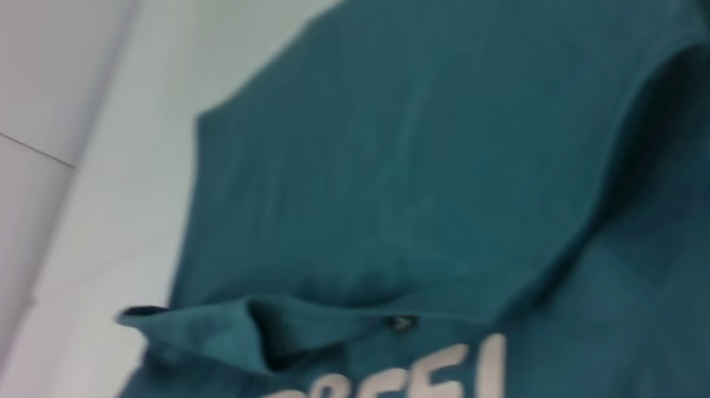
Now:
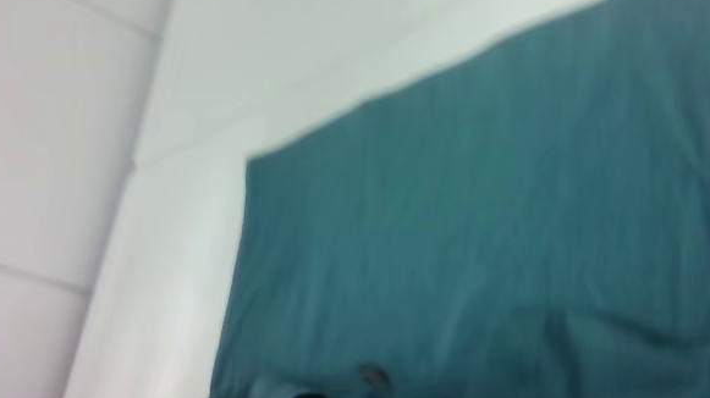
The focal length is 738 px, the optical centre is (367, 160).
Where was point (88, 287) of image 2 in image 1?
out of view
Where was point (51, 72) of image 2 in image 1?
out of view
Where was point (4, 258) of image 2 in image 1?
out of view
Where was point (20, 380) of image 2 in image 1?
out of view
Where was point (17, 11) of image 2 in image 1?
out of view
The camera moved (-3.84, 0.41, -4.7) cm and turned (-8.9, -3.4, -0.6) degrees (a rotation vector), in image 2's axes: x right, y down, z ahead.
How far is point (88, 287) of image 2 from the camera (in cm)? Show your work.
In image 1: out of view, so can't triangulate
Depth: about 101.3 cm
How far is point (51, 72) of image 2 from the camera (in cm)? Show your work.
In image 1: out of view, so can't triangulate
Depth: about 102.1 cm
